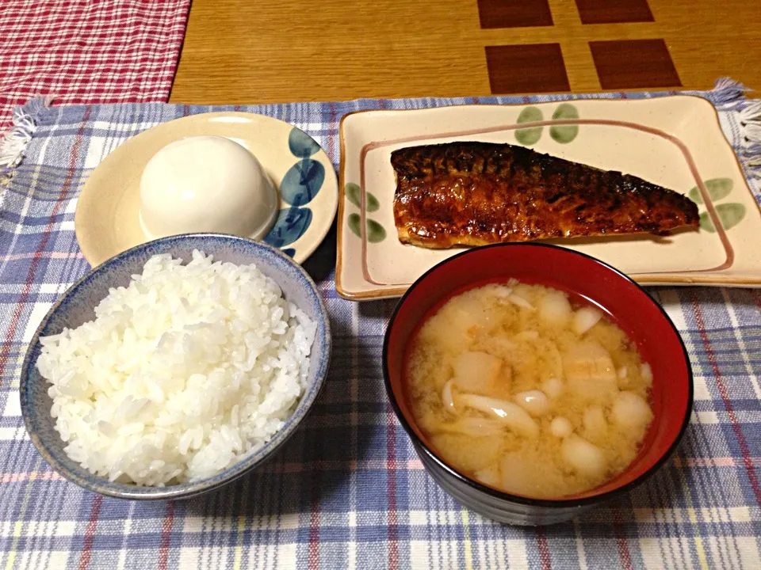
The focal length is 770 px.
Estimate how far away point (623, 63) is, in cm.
48.6
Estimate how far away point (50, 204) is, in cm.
41.4
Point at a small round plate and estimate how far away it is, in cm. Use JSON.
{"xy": [246, 129], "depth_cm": 42.1}
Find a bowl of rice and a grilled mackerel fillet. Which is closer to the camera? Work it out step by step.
Bowl of rice: pixel (174, 366), depth ≈ 28.3 cm
Grilled mackerel fillet: pixel (521, 197), depth ≈ 39.3 cm
Compare the depths: 28.3 < 39.3
Closer to the camera: bowl of rice
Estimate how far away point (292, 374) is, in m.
0.295
